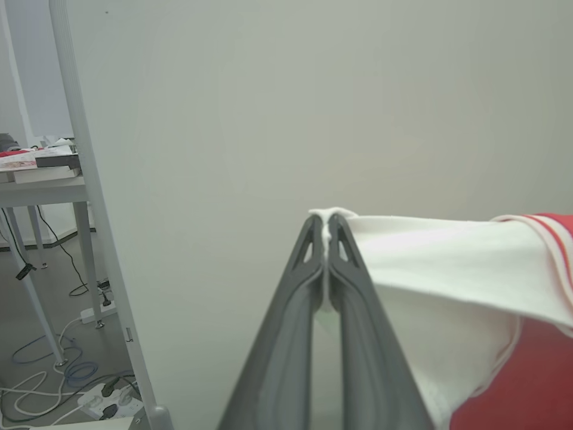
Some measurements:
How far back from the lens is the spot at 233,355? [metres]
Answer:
about 0.638 m
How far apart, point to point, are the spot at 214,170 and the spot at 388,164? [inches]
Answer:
about 12.3 in
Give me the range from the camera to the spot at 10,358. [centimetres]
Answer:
about 127.6 cm
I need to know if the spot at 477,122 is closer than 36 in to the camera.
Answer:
yes
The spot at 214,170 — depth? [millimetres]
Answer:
about 518 mm
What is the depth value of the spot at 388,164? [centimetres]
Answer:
about 51.9 cm
